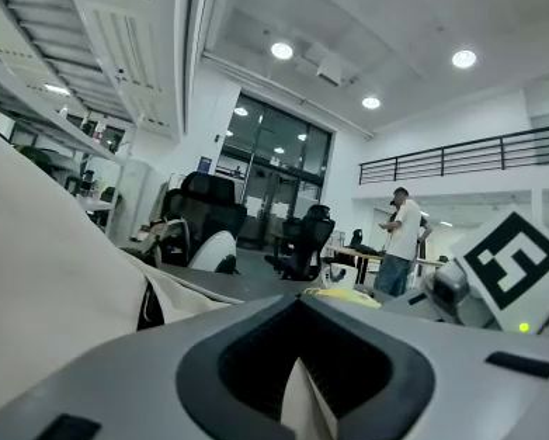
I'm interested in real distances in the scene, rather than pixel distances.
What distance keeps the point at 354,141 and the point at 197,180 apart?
684.0cm

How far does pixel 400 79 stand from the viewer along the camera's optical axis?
4438 millimetres

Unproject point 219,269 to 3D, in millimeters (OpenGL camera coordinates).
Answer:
(-233, -211, -896)

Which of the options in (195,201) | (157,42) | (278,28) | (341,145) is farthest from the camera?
(341,145)

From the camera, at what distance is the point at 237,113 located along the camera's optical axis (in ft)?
18.575

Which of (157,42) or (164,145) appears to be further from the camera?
(164,145)

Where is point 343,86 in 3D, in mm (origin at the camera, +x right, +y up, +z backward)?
(2038, 4005, -5389)

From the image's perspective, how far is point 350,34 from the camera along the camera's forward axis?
3.724 meters

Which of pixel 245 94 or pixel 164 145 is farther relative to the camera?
pixel 245 94

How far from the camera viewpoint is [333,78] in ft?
14.581

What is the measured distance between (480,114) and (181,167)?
296.67 inches

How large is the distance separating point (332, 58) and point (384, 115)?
2868 millimetres

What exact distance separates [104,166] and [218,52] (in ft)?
14.008

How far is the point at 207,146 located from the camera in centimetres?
518.0

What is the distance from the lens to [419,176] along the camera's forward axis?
480.6 cm

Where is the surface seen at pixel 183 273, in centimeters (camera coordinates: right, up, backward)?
(-22.8, -13.6, -51.4)

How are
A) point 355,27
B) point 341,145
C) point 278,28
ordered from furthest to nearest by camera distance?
point 341,145 → point 278,28 → point 355,27

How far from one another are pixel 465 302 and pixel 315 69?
6.483 m

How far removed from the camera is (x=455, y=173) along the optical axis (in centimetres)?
388.3

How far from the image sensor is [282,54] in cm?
419.8

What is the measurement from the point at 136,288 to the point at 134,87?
170.12 inches

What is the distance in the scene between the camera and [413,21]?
110.12 inches

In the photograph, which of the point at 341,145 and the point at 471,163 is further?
the point at 341,145
